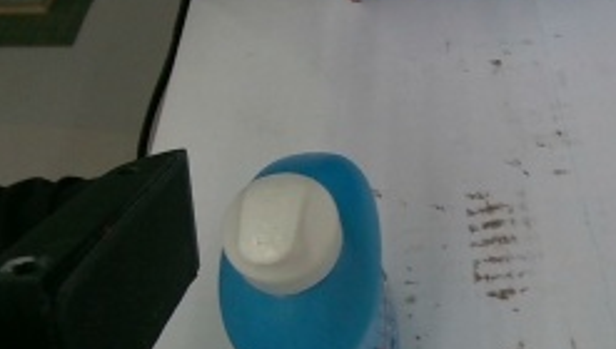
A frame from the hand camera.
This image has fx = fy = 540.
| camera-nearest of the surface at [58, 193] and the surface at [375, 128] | the surface at [375, 128] |
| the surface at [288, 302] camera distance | 7 inches |
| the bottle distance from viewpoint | 7 inches |
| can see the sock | no |
